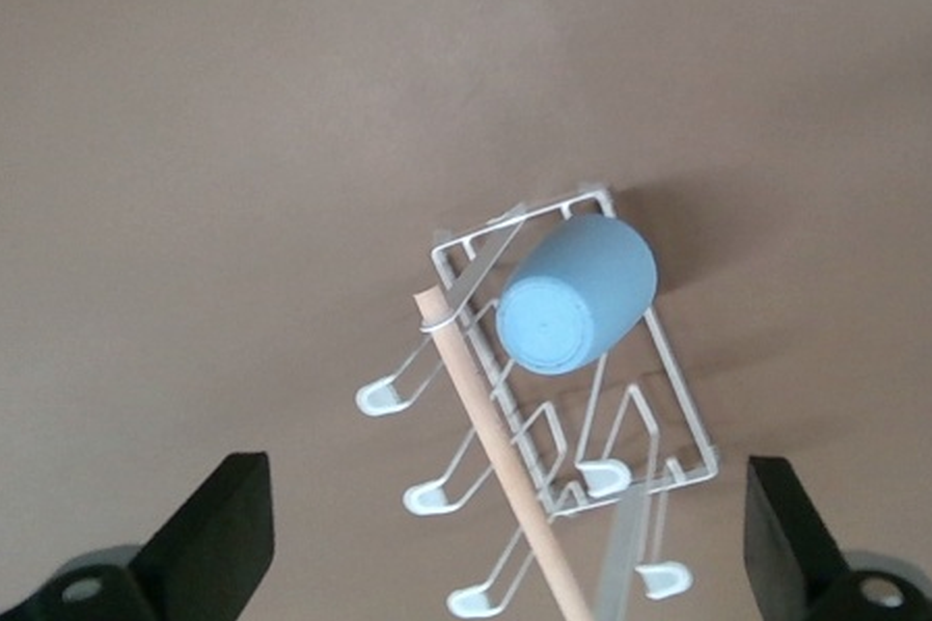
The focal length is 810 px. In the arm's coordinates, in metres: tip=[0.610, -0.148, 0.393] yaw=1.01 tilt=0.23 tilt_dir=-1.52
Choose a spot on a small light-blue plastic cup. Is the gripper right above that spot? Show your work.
Small light-blue plastic cup: pixel (586, 283)
Going straight down, the gripper lands at: (654, 165)
Offset right in the picture ≈ -0.023 m
Offset up in the picture ≈ -0.035 m
Picture right, in the arm's axes = (cos(yaw), sin(yaw)) = (cos(1.01), sin(1.01)) = (0.532, 0.847)
Picture up, in the arm's axes = (-sin(yaw), cos(yaw)) = (-0.847, 0.532)
Move = offset right × picture right + offset up × picture up = -0.023 × (0.532, 0.847) + (-0.035) × (-0.847, 0.532) = (0.017, -0.038) m
Target = tip + move = (0.610, -0.148) + (0.017, -0.038) = (0.627, -0.186) m
Length of the move = √(0.017² + (-0.038)²) = 0.042 m
Lined up (within 0.02 m)? 0.042 ≥ 0.02, so no
